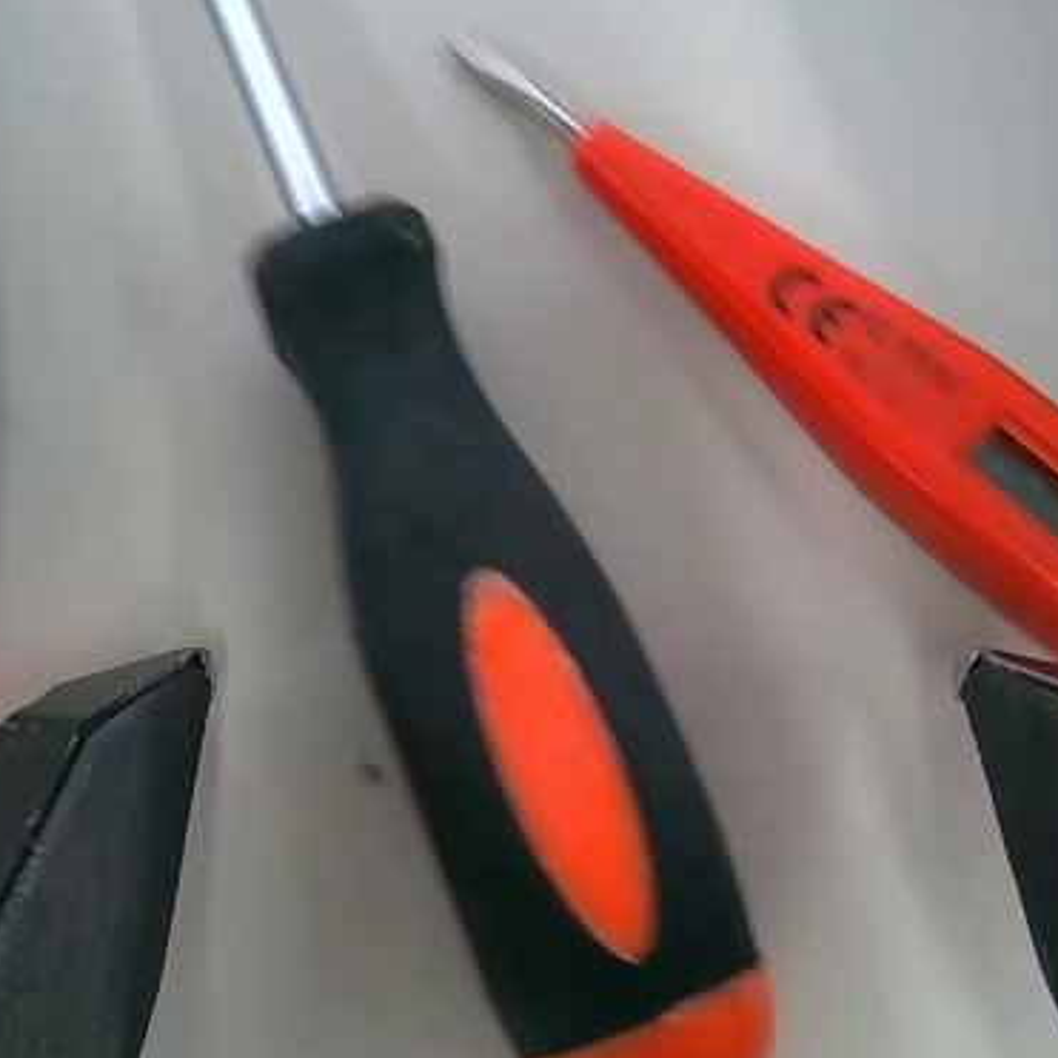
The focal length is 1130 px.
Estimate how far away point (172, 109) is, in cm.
12.3
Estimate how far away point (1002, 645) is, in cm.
11.4
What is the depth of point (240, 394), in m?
0.116
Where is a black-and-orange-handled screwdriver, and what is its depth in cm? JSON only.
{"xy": [543, 754], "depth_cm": 9.4}
